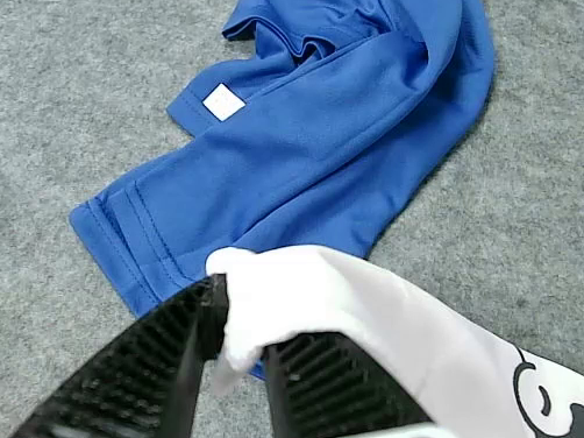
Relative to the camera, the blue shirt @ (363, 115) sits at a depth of 0.262m.
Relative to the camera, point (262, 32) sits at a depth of 0.309m.
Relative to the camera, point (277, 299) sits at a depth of 0.121m.
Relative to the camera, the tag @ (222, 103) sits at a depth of 0.298m.
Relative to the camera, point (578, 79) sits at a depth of 0.279m.
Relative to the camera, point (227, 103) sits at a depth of 0.297m.
